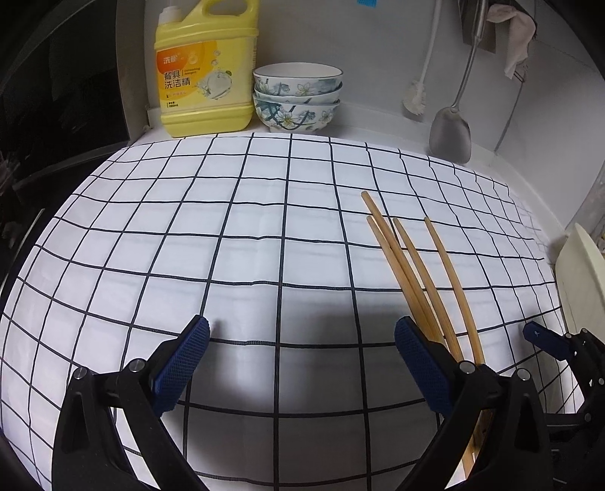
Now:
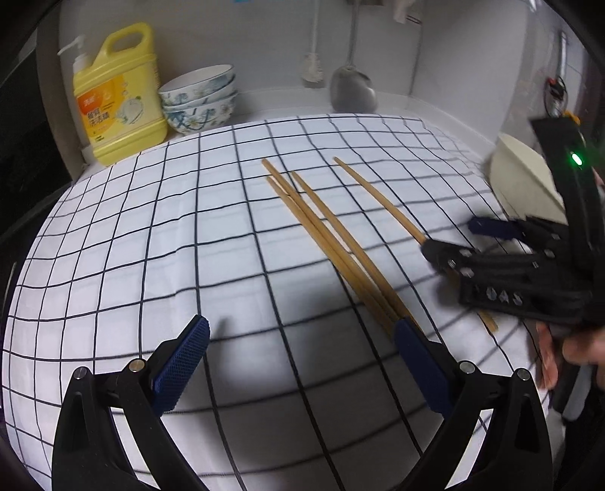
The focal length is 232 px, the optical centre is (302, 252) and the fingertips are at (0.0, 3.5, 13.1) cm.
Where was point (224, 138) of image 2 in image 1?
[319, 149]
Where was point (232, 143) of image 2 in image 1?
[329, 159]
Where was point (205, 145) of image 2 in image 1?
[297, 151]
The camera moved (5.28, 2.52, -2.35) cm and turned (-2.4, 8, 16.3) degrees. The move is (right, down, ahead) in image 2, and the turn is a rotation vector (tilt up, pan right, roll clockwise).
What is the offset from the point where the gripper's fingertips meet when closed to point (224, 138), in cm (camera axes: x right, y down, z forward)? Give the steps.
Match in image 1: (319, 149)
Lens distortion: too large to triangulate
Depth by eye ≈ 26.7 cm
Right of the camera ≈ -10.3 cm
Down from the camera ≈ -15.1 cm
Offset = (right, down, depth) - fingertips = (-10.3, -15.1, 26.7) - (0.0, 3.5, 13.1) = (-10.3, -18.6, 13.6) cm
Would the fingertips close on that exact spot? no
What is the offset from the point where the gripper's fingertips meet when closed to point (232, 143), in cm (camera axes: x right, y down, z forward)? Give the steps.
Match in image 1: (329, 159)
Lens distortion: too large to triangulate
Depth by eye ≈ 26.3 cm
Right of the camera ≈ -8.9 cm
Down from the camera ≈ -13.9 cm
Offset = (right, down, depth) - fingertips = (-8.9, -13.9, 26.3) - (0.0, 3.5, 13.1) = (-8.9, -17.4, 13.2) cm
Would the fingertips close on that exact spot? no
